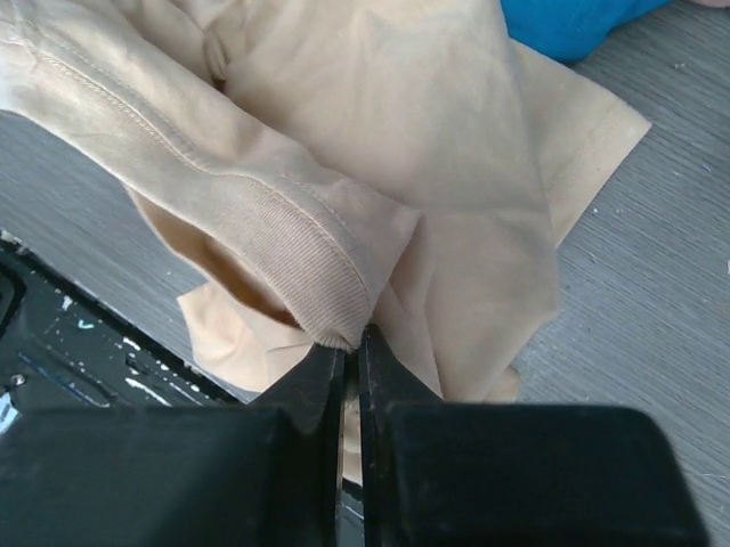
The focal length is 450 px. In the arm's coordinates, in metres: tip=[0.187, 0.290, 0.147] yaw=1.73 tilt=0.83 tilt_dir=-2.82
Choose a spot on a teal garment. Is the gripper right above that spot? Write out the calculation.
Teal garment: pixel (564, 29)
Spot straight below the gripper: (393, 293)
Offset right in the image ≈ 0.086 m
Offset up in the image ≈ 0.134 m
Image right, in the arm's axes = (cos(yaw), sin(yaw)) = (cos(1.73), sin(1.73)) = (-0.159, 0.987)
Image up, in the arm's axes = (-sin(yaw), cos(yaw)) = (-0.987, -0.159)
Move = offset right * image right + offset up * image up = 0.086 * (-0.159, 0.987) + 0.134 * (-0.987, -0.159) = (-0.146, 0.064) m
New position = tip + move = (0.187, 0.290) + (-0.146, 0.064) = (0.041, 0.354) m
Length of the move = sqrt((-0.146)^2 + 0.064^2) = 0.159 m
Lined up (within 0.02 m)? 0.159 >= 0.02, so no
